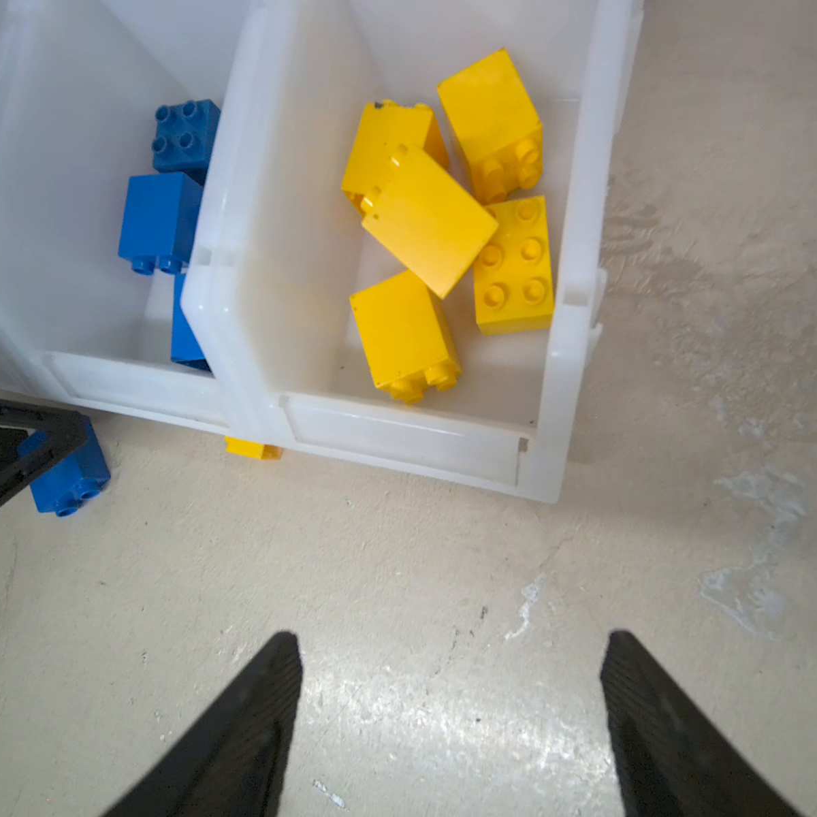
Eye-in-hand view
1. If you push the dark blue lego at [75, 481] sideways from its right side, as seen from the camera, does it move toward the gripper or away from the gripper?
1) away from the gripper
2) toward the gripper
1
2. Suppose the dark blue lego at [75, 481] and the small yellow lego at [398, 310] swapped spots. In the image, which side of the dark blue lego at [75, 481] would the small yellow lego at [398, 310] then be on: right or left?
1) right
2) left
2
